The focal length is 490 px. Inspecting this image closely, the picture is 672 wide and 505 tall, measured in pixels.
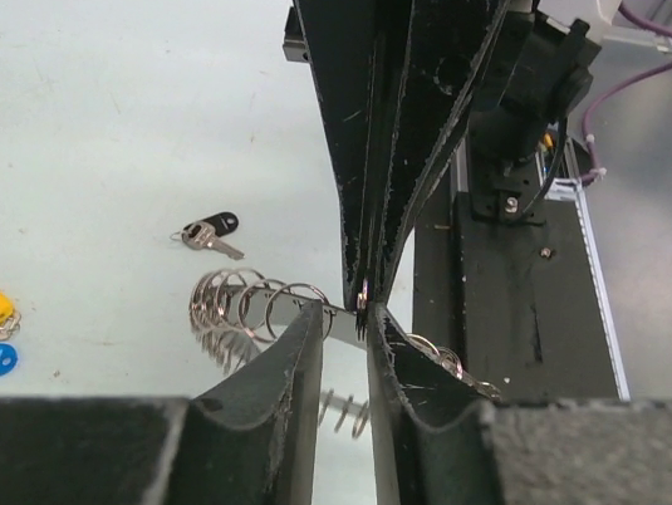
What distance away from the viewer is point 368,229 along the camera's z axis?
143 mm

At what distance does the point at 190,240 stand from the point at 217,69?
23.5 centimetres

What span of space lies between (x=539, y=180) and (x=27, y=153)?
480 millimetres

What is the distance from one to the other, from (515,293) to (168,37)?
0.47m

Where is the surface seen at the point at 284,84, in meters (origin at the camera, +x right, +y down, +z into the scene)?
(-0.056, -0.183, 0.537)

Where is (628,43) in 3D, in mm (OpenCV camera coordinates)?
(398, -284, 652)

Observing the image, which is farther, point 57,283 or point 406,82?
point 57,283

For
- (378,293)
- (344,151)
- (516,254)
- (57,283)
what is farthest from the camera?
(516,254)

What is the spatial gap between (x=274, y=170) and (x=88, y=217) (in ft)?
0.54

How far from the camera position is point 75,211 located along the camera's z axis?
0.42 meters

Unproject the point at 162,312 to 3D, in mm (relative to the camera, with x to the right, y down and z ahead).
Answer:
(-131, 45, 373)

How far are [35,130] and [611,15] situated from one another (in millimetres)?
505

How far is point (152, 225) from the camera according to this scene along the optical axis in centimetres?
41.7

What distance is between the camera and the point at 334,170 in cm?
13.7

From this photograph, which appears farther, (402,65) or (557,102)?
(557,102)

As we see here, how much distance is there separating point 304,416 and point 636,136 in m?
0.59

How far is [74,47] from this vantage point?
54.0 centimetres

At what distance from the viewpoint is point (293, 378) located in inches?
3.54

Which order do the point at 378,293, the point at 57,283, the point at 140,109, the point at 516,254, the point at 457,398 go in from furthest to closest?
the point at 140,109 → the point at 516,254 → the point at 57,283 → the point at 378,293 → the point at 457,398

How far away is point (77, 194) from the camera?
428 mm

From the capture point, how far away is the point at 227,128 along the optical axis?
19.33 inches

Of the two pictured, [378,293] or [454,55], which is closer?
[454,55]

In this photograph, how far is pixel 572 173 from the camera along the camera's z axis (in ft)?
1.62
